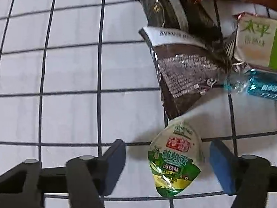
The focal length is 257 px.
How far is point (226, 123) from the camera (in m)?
0.176
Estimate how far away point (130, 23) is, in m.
0.197
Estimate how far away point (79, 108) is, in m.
0.177
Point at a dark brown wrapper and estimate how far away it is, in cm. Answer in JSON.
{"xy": [188, 71], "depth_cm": 15.4}
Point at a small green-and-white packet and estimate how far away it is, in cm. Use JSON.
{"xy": [175, 162], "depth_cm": 15.1}
